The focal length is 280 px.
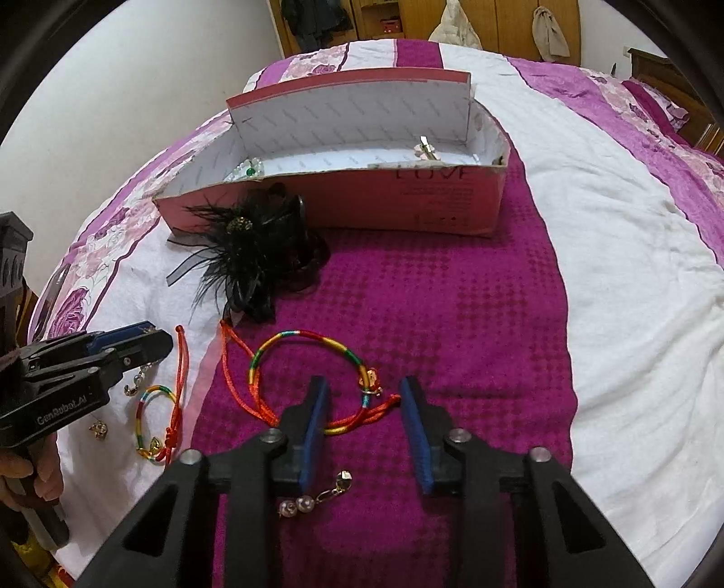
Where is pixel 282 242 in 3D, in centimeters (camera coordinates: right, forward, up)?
(-4.2, 13.8, 3.8)

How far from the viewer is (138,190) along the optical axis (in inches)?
14.12

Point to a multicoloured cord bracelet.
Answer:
[312,361]

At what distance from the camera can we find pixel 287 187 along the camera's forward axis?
14.7 centimetres

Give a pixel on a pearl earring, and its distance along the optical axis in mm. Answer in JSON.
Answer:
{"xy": [309, 501], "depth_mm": 91}

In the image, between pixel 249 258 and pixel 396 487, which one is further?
pixel 249 258

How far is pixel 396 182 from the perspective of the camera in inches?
5.41

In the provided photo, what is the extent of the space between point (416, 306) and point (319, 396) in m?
0.064

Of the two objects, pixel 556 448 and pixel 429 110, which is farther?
pixel 429 110

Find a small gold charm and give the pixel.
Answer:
[98,429]

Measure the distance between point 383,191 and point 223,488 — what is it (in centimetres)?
15.4

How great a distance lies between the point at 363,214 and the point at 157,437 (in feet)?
0.593

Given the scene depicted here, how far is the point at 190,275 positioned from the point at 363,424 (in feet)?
0.537

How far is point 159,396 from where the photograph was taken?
12.6 centimetres

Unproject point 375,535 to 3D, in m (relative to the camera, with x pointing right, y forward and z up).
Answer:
(0.005, 0.081, -0.084)

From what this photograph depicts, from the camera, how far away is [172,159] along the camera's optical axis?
414 mm

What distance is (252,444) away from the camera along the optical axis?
0.234 feet

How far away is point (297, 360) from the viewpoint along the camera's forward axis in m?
0.126

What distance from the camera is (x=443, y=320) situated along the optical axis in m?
0.126

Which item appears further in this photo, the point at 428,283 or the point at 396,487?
the point at 428,283
